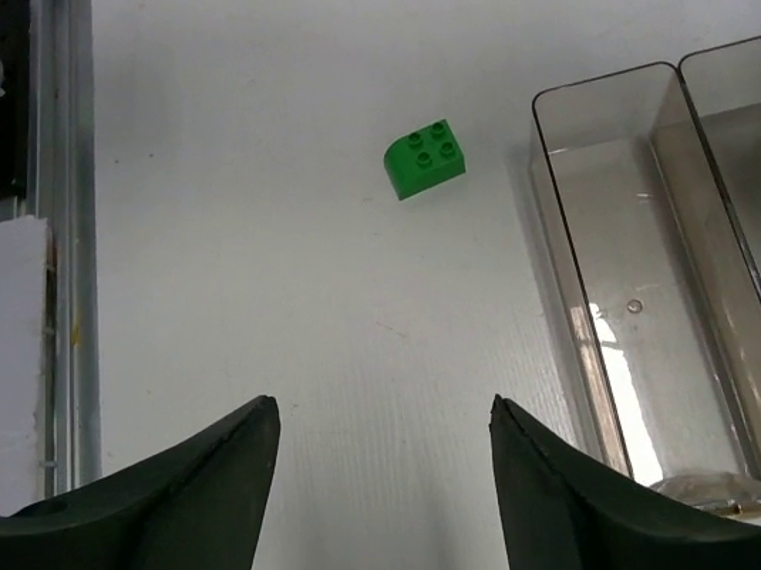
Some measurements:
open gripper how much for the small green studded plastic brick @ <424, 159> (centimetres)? Roughly 4.9 cm.
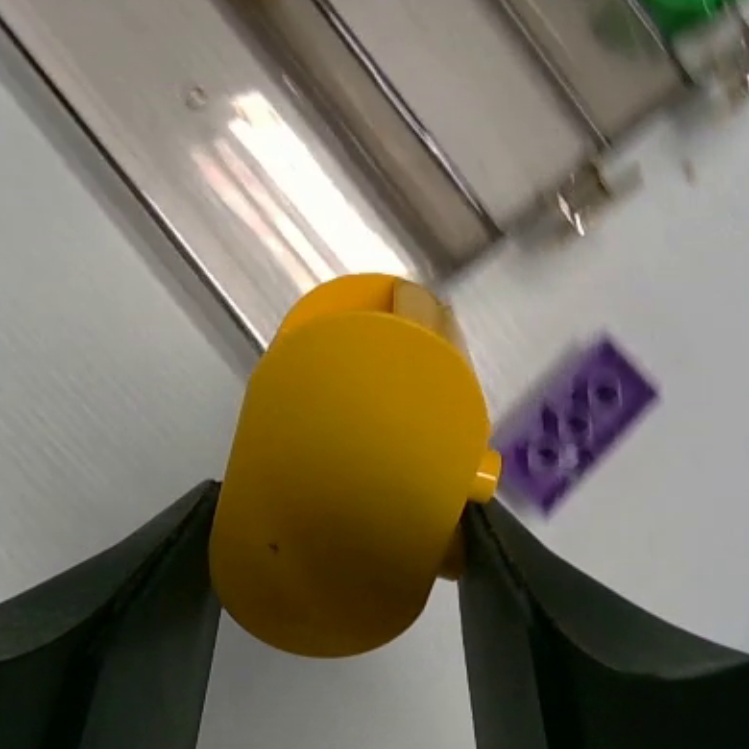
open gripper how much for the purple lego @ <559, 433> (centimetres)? Roughly 3.2 cm.
